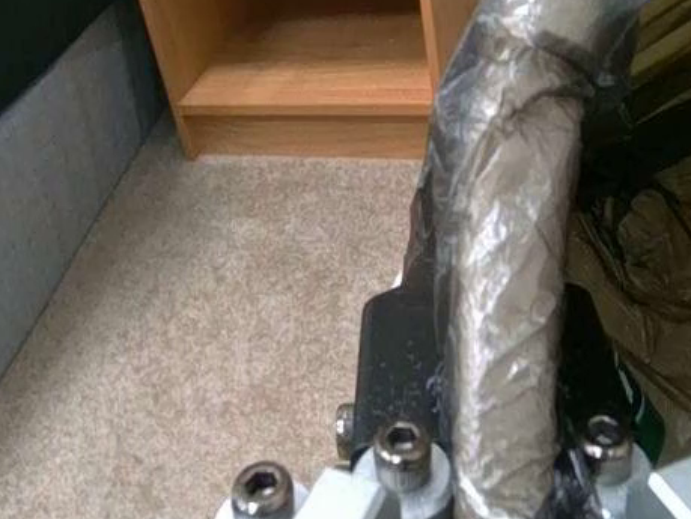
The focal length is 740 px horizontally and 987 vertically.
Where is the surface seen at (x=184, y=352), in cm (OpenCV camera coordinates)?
(-15.1, 6.6, 70.5)

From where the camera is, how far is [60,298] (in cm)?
80.7

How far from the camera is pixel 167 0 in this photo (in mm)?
850

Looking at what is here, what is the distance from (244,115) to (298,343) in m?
0.278

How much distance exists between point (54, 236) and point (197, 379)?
240mm

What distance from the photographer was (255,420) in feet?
2.078

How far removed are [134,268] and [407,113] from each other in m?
0.319

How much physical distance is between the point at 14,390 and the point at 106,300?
106 mm

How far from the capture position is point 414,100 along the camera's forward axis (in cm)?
78.3

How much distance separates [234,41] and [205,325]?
13.93 inches

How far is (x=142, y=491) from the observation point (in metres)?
0.619

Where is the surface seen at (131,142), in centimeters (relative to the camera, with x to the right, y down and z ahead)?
(-26.4, -10.9, 92.6)

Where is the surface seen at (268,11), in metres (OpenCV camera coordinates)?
(-0.104, -0.251, 0.990)

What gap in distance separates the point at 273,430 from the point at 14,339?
0.312 meters

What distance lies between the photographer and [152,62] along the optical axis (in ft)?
3.126

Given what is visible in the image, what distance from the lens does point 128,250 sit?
83.2 cm

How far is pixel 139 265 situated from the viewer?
80.7cm

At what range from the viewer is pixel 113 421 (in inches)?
26.52
